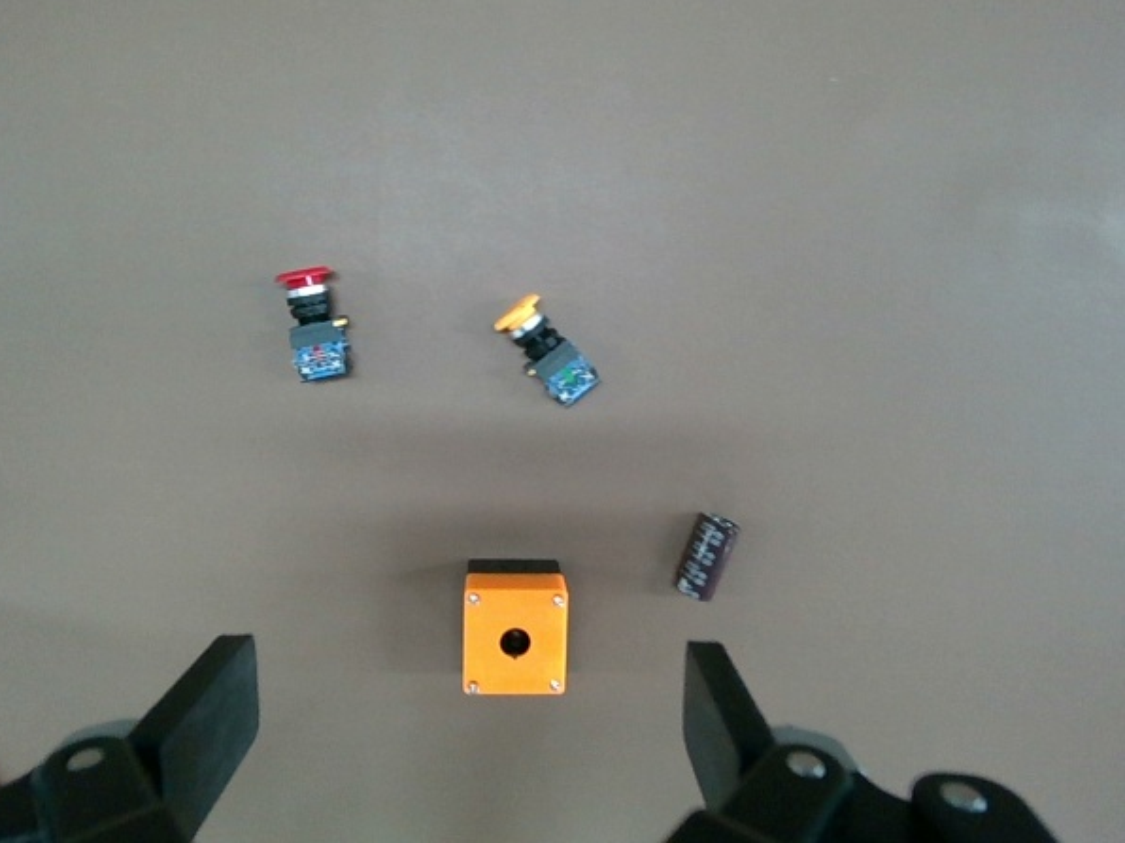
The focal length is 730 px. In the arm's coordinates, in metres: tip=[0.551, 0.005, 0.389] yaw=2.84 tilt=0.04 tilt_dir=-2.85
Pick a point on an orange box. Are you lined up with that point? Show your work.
Orange box: at (516, 628)
Going straight down, the gripper lands at: (488, 425)
Offset right in the picture ≈ 0.018 m
Offset up in the picture ≈ -0.141 m
Picture right, in the arm's axes = (cos(yaw), sin(yaw)) = (cos(2.84), sin(2.84)) = (-0.955, 0.297)
Picture up, in the arm's axes = (-sin(yaw), cos(yaw)) = (-0.297, -0.955)
Move = offset right × picture right + offset up × picture up = 0.018 × (-0.955, 0.297) + (-0.141) × (-0.297, -0.955) = (0.025, 0.140) m
New position = tip + move = (0.551, 0.005) + (0.025, 0.140) = (0.576, 0.145) m
Length of the move = √(0.025² + 0.140²) = 0.142 m
Lined up (within 0.02 m)? 0.142 ≥ 0.02, so no
